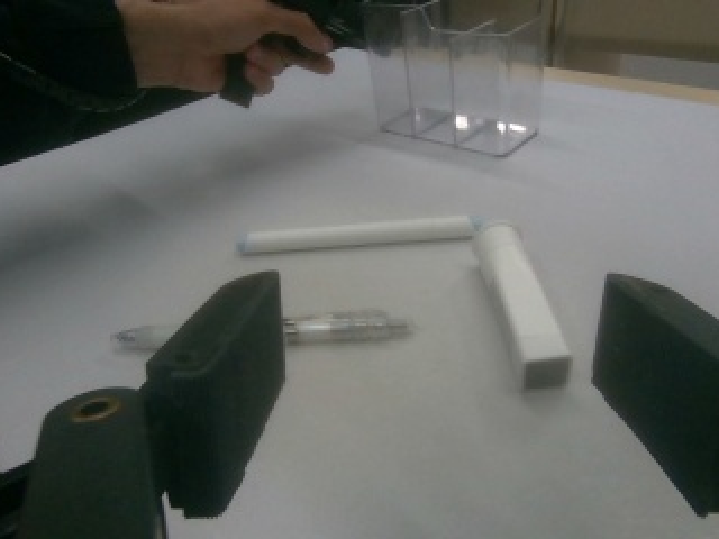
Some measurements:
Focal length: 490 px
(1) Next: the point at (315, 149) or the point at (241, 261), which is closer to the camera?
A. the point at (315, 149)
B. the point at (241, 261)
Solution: B
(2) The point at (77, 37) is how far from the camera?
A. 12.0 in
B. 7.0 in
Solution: A
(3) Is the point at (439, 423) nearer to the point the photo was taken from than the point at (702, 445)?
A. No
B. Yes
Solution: A
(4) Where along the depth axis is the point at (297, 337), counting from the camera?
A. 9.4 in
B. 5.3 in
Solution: A
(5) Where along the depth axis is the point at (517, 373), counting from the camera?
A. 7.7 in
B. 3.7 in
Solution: A
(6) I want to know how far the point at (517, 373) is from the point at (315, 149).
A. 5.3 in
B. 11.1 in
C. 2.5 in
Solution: B
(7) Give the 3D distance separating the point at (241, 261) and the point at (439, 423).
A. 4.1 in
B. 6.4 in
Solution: B
